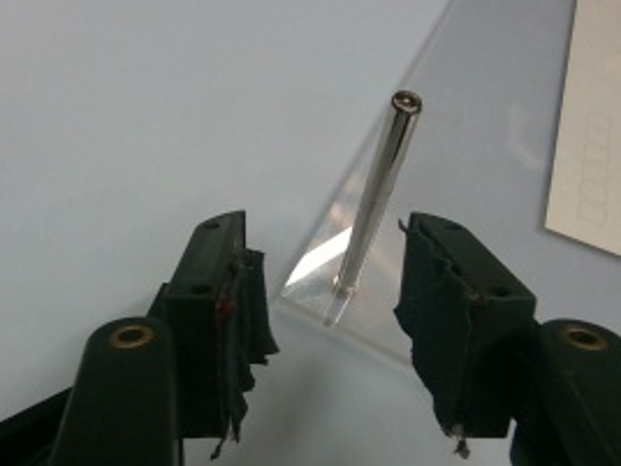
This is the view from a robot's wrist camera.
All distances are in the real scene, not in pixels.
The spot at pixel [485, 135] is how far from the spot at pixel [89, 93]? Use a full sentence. A straight line from the spot at pixel [89, 93] to the spot at pixel [485, 135] would be 15.4cm long.
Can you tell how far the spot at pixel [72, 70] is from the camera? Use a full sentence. From the lens, the spot at pixel [72, 70] is about 19.4cm away.
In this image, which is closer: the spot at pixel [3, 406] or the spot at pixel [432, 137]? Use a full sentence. From the camera's viewpoint, the closer of the spot at pixel [3, 406] and the spot at pixel [432, 137] is the spot at pixel [3, 406].
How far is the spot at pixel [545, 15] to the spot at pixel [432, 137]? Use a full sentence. Taking depth into account, the spot at pixel [545, 15] and the spot at pixel [432, 137] are 12.1cm apart.
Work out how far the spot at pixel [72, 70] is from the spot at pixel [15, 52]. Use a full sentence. The spot at pixel [72, 70] and the spot at pixel [15, 52] sit about 2.7cm from each other.
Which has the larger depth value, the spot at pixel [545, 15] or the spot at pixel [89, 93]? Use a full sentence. Of the two, the spot at pixel [545, 15] and the spot at pixel [89, 93], the farther is the spot at pixel [545, 15].
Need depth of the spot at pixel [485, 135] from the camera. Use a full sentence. The distance from the camera to the spot at pixel [485, 135] is 20.1cm.
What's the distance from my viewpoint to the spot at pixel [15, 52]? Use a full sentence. In this image, the depth of the spot at pixel [15, 52] is roughly 19.6cm.
